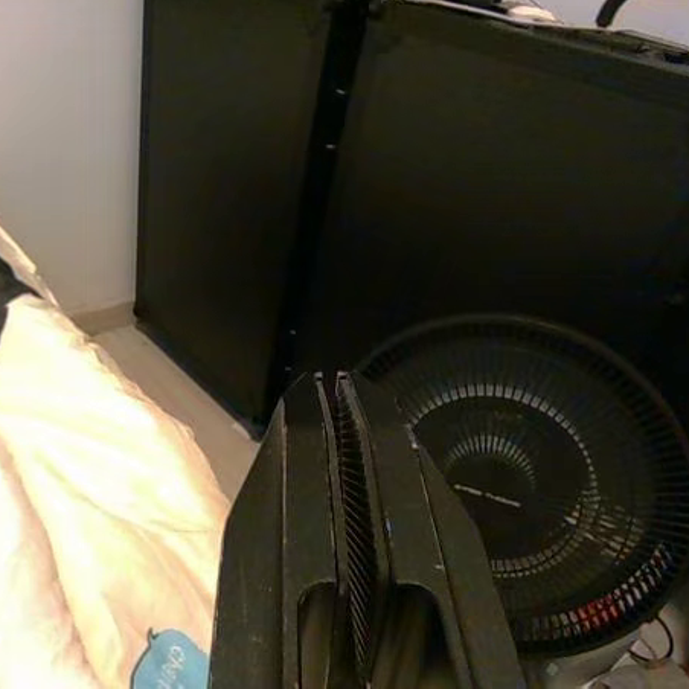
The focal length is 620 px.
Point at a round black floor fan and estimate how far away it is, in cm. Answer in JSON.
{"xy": [566, 456], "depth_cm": 57.0}
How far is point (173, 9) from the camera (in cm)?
100.1
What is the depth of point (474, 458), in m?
0.594
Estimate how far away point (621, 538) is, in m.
0.566
